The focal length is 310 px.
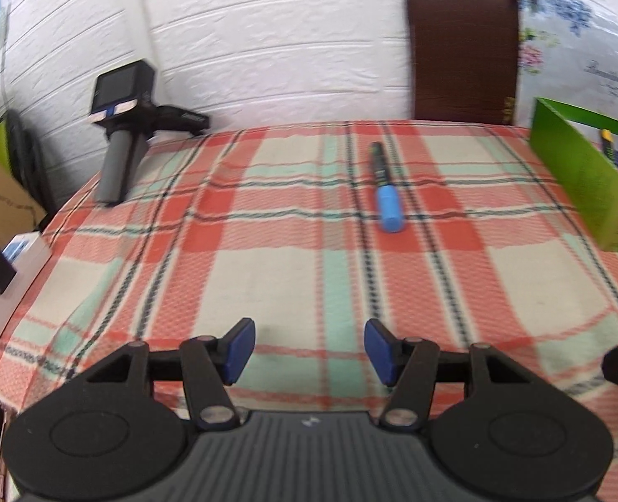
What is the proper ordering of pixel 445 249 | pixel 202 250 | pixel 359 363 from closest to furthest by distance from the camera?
pixel 359 363 → pixel 445 249 → pixel 202 250

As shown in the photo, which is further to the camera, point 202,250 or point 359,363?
point 202,250

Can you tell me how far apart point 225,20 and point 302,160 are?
24.9cm

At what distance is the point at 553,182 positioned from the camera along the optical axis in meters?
0.254

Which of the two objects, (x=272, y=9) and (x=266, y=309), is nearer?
(x=266, y=309)

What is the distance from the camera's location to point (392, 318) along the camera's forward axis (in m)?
0.172

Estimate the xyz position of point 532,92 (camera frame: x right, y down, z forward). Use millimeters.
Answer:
(344, -245, 344)

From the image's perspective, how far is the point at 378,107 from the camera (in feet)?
1.371

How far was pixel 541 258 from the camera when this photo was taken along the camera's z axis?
0.608ft

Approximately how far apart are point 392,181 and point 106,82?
364mm

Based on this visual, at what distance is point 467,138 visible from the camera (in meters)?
0.340

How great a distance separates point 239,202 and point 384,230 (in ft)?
0.421

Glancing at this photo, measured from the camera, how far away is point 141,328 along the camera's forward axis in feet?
0.596

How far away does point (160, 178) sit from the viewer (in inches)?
13.11

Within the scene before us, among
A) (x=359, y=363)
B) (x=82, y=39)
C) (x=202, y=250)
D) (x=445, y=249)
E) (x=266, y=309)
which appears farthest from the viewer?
(x=82, y=39)

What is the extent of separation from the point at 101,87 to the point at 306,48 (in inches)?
10.98

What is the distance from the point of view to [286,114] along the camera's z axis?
1.424ft

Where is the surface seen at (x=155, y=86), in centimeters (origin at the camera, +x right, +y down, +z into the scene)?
(-23.7, -25.5, 39.4)

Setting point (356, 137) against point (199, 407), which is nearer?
point (199, 407)

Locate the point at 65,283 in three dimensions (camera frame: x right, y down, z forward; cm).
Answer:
(-22.4, 3.0, 22.3)

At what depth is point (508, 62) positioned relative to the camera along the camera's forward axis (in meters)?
0.323

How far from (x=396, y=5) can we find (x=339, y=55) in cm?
11.3

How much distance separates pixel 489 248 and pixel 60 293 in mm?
359
